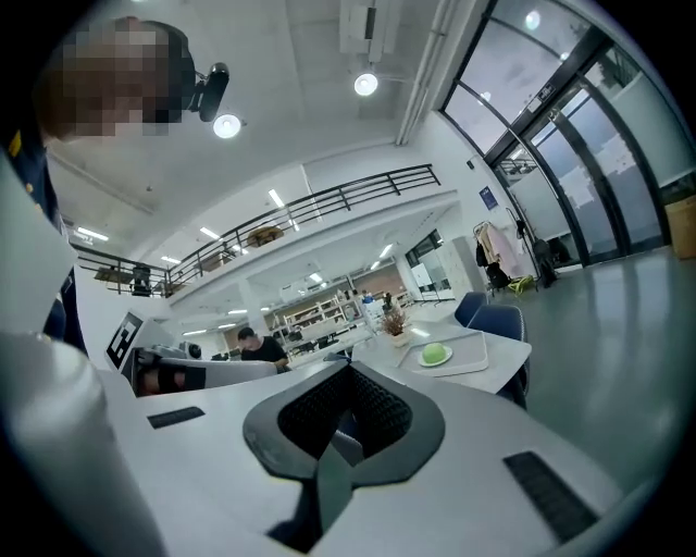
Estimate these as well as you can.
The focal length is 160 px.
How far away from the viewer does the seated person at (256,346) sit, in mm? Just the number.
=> 1563
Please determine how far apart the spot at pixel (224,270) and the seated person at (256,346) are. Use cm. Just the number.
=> 245.4
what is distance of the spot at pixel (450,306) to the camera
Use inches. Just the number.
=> 176.3
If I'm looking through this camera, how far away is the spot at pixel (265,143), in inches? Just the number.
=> 114.8
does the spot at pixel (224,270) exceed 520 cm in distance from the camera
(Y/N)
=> N
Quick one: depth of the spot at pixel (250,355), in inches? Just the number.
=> 60.8
